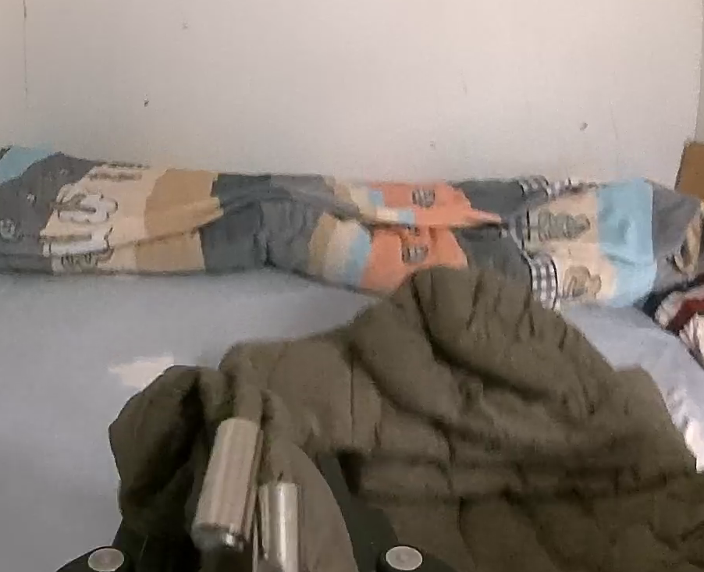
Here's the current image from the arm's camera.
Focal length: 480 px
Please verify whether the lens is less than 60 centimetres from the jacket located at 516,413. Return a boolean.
true
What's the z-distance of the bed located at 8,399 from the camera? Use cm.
approximately 41.3 centimetres
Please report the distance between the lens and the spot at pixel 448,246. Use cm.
approximately 80.3 centimetres
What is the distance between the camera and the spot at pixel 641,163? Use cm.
approximately 126.3 centimetres
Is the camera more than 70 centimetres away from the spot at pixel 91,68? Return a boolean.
true
